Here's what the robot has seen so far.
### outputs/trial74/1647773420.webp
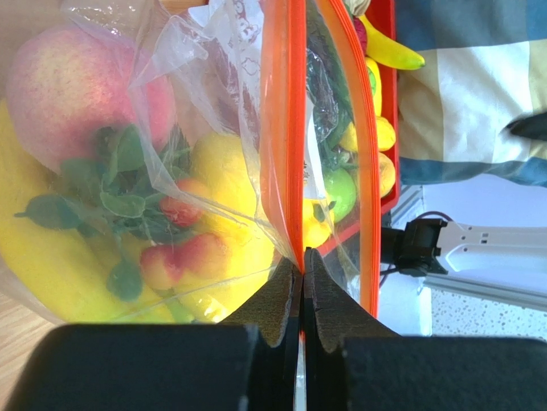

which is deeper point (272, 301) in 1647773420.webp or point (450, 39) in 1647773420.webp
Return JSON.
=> {"value": "point (450, 39) in 1647773420.webp"}
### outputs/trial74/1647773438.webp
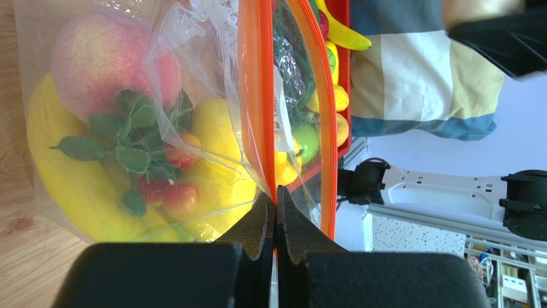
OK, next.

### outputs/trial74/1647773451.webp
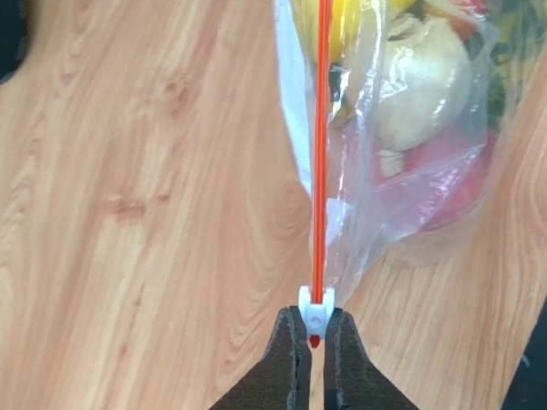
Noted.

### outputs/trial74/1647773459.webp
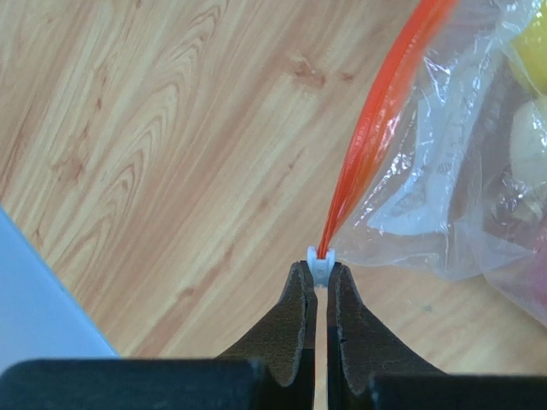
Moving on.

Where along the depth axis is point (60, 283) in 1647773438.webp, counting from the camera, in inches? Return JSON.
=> {"value_in": 10.0}
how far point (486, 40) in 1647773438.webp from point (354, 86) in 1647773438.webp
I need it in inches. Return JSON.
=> {"value_in": 17.1}
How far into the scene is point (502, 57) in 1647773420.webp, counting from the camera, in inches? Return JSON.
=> {"value_in": 20.8}
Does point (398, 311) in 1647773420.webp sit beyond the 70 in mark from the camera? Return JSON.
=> {"value": false}
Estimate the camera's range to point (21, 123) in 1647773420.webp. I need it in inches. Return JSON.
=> {"value_in": 8.9}
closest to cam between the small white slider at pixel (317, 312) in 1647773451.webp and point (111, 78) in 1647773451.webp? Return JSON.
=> {"value": "small white slider at pixel (317, 312) in 1647773451.webp"}
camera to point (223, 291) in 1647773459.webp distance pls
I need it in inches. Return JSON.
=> {"value_in": 15.2}
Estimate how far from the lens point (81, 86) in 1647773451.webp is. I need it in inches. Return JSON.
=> {"value_in": 17.8}
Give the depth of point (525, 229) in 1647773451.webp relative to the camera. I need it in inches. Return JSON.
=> {"value_in": 12.4}
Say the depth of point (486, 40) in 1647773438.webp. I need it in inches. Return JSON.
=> {"value_in": 8.7}
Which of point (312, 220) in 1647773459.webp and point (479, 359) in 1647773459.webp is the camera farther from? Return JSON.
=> {"value": "point (312, 220) in 1647773459.webp"}
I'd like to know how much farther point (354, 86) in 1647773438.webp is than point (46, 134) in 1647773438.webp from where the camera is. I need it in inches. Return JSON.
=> {"value_in": 16.8}
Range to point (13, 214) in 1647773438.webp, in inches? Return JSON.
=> {"value_in": 8.7}
